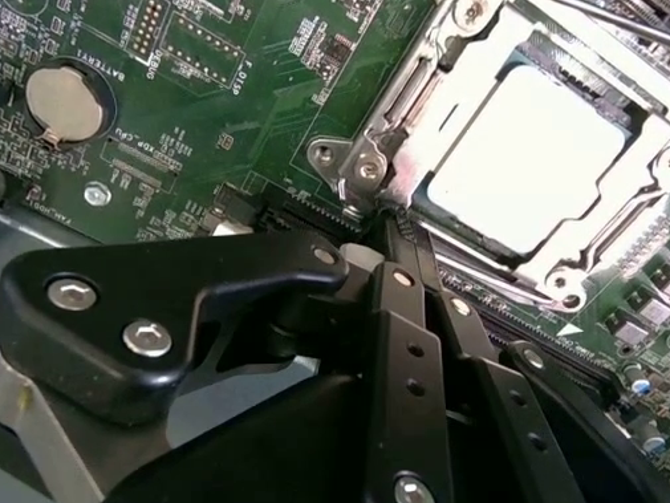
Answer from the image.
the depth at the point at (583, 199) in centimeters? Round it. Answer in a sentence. The distance between the lens and the point at (583, 199) is 15 cm.
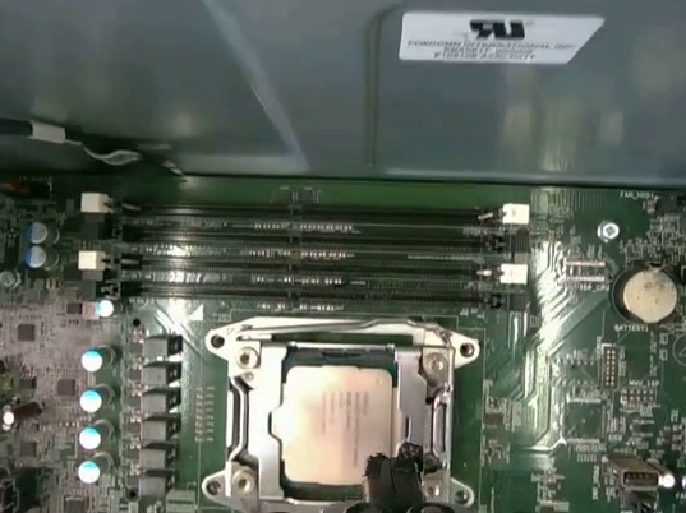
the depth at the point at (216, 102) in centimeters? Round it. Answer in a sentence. The distance between the lens and the point at (216, 102) is 13 cm.
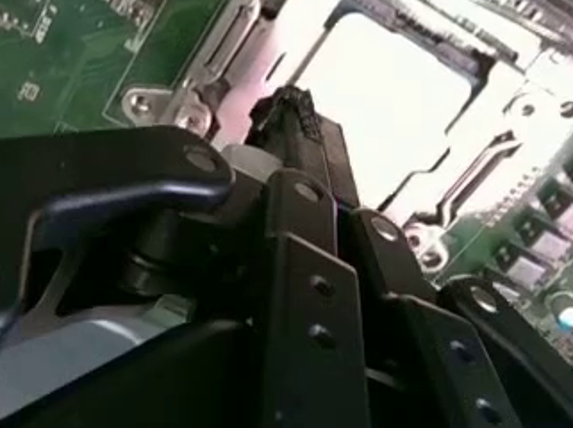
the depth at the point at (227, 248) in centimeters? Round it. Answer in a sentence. The distance between the lens and the point at (227, 248) is 11 cm.
